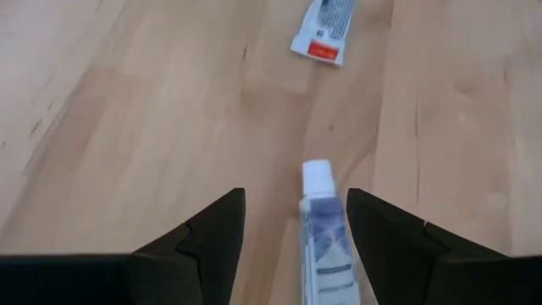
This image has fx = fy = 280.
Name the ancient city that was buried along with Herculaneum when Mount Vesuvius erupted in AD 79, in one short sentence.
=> The city was Pompeii.
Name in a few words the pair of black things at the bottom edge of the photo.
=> The gripper's fingers
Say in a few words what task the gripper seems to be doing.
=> Picking up a small tube
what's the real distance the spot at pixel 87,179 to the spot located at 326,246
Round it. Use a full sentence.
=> A straight line from the spot at pixel 87,179 to the spot located at 326,246 would be 13 cm long.
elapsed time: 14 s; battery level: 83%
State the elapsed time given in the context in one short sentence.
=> The elapsed time is 14 s.
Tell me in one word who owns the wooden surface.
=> Unknown
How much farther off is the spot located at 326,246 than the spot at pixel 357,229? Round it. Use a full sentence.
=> Subtracting the depth of the spot at pixel 357,229 from that of the spot located at 326,246 gives 4 cm.
